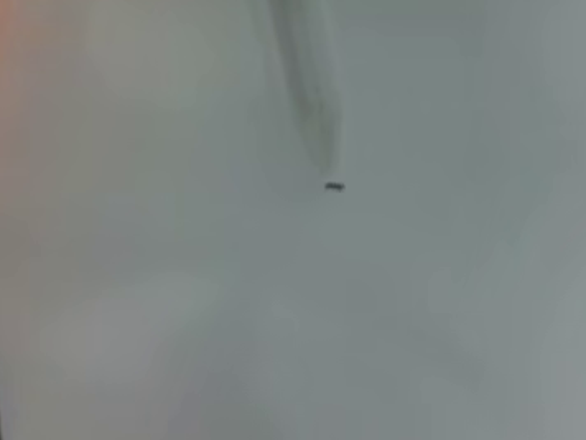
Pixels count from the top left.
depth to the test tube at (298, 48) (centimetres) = 42
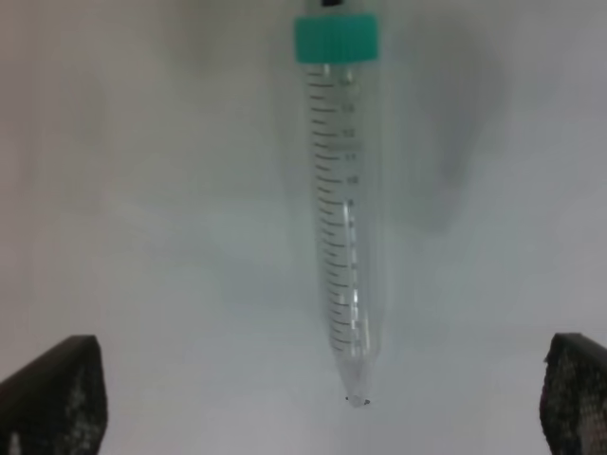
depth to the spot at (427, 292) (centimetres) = 19
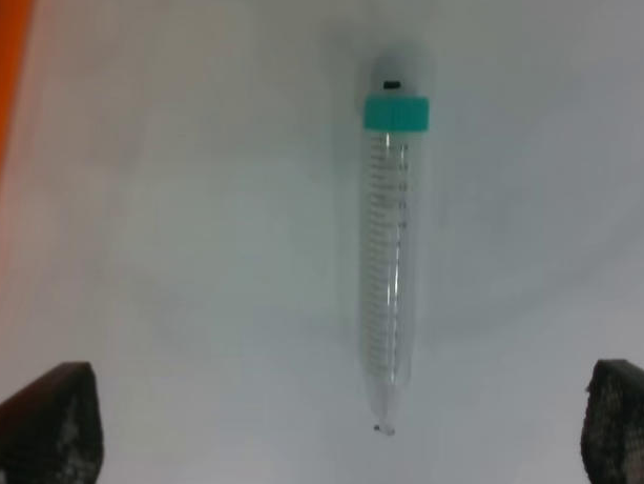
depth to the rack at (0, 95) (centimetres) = 21
